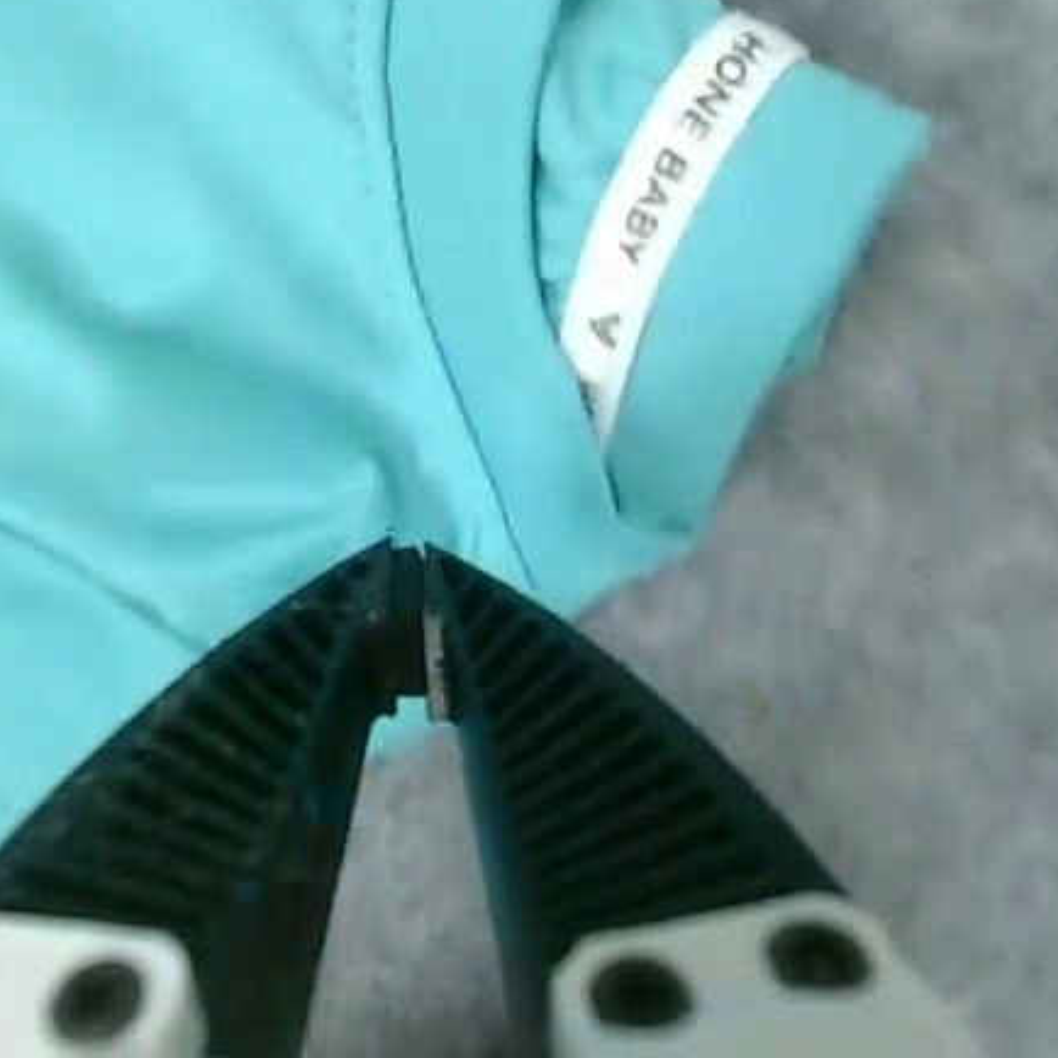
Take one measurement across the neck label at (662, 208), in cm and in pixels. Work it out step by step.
True span ≈ 4.9 cm
Edges: (577, 378), (757, 21)
Apparent span = sqrt((757 - 577)^2 + (378 - 21)^2) = 400 px
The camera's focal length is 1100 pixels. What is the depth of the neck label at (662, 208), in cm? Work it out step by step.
Depth = focal length * true span / apparent span = 1100 * 4.9 / 400 = 13.5 cm
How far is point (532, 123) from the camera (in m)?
0.140
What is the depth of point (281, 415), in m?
0.166
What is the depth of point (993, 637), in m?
0.184
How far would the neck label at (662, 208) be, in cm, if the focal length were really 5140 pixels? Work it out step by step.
Depth = focal length * true span / apparent span = 5140 * 4.9 / 400 = 63.0 cm
